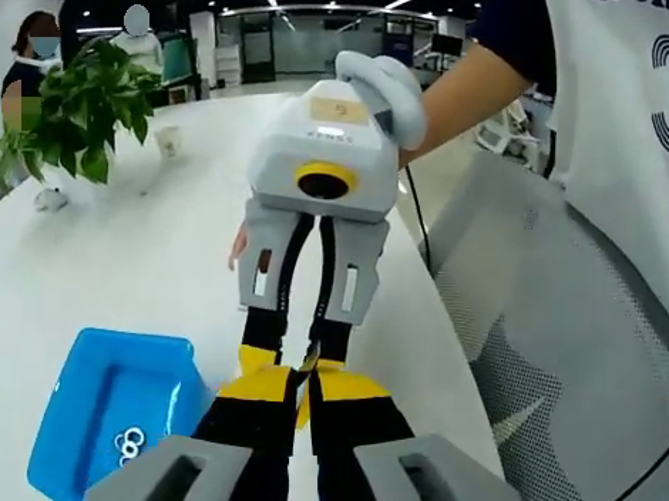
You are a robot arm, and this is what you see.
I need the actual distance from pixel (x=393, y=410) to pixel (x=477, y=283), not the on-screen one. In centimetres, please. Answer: It comes to 28.1 cm.
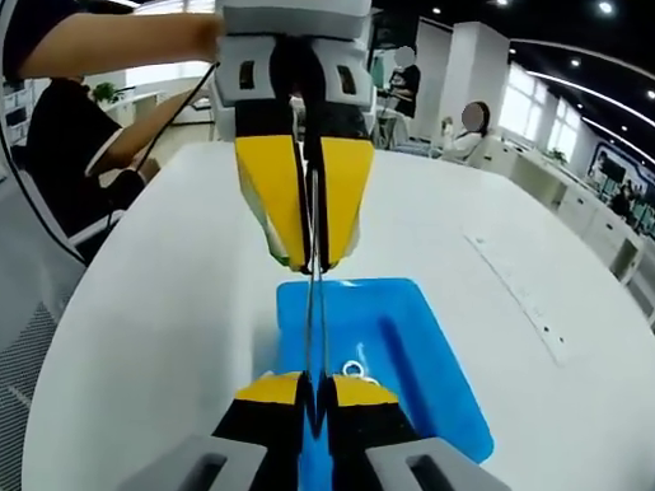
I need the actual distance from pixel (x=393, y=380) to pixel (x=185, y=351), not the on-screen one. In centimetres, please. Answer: It comes to 17.9 cm.
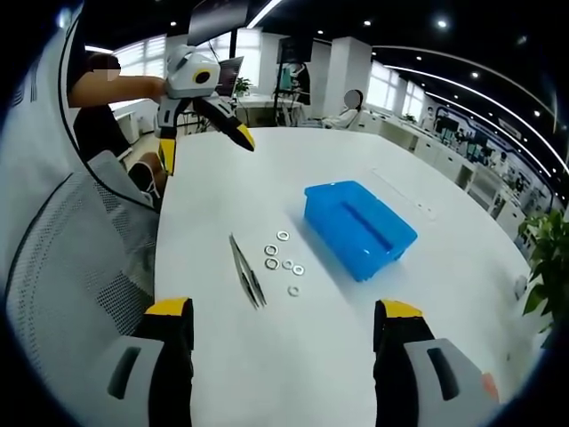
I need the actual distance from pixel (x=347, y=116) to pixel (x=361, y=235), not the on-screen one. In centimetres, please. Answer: It comes to 199.1 cm.
